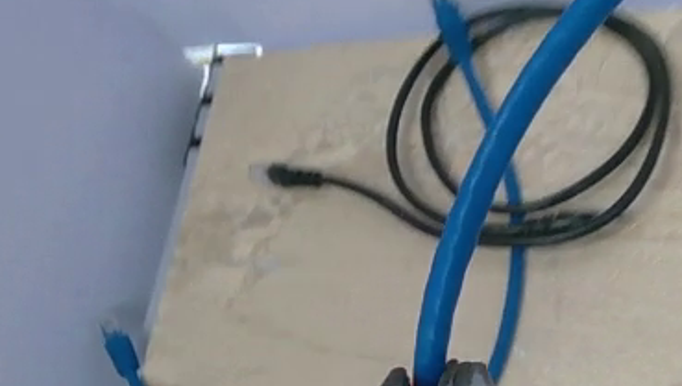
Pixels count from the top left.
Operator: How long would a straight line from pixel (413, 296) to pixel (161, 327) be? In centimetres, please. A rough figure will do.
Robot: 15cm
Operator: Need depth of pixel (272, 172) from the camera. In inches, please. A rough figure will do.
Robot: 17in
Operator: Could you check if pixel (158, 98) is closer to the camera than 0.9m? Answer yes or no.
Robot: yes
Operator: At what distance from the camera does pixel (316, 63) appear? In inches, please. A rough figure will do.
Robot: 18in
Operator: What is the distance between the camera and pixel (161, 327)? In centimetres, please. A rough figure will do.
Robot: 45cm
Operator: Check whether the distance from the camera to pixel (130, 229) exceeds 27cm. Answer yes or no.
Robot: yes
